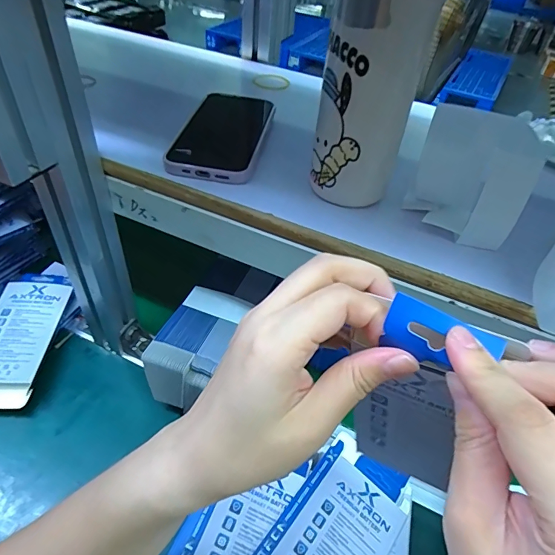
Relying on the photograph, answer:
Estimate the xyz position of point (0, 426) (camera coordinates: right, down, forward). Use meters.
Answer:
(-0.278, 0.150, 0.422)

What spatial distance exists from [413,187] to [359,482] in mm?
268

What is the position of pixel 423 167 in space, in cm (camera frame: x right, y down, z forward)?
(11.7, -8.8, 33.7)

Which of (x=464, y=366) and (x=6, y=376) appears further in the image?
(x=6, y=376)

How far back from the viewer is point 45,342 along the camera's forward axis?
461mm

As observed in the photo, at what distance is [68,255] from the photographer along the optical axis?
1.323 feet

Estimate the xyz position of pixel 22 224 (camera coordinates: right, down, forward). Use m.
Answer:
(-0.319, -0.066, 0.525)

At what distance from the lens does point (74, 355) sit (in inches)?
19.24

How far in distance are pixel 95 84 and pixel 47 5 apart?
0.214m

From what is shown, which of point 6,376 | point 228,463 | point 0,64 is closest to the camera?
point 228,463

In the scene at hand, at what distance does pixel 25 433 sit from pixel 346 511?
0.321 metres

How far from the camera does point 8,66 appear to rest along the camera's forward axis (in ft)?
0.854

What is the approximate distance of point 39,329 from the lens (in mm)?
470

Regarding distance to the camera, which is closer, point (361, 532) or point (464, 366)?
point (464, 366)

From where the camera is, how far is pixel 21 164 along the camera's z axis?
298 mm

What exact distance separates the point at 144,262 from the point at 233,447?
0.640 m

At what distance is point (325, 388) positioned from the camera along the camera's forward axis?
191mm

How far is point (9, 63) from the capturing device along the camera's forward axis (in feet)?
0.855

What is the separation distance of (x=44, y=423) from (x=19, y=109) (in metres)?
0.310

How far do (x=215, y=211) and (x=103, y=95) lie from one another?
270 millimetres

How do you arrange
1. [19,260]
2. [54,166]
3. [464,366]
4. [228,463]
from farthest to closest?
[19,260] > [54,166] > [228,463] > [464,366]

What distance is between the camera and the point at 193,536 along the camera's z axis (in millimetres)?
337

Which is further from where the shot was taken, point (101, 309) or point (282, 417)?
point (101, 309)
